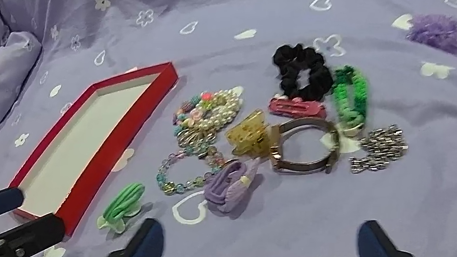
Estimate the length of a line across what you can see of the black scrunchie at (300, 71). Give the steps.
Physical size ≈ 5.4 cm
Edges: (279, 79), (328, 66)
Size in the image = √((328 − 279)² + (79 − 66)²) = 51 px
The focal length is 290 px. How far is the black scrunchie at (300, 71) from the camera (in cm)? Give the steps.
Depth = focal length × physical size ÷ size in the image = 290 × 5.4 ÷ 51 = 30.7 cm
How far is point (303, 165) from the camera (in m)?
0.23
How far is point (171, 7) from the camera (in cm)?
55.1
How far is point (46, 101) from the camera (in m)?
0.54
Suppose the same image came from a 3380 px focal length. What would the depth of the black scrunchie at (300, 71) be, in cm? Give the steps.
Depth = focal length × physical size ÷ size in the image = 3380 × 5.4 ÷ 51 = 357.9 cm
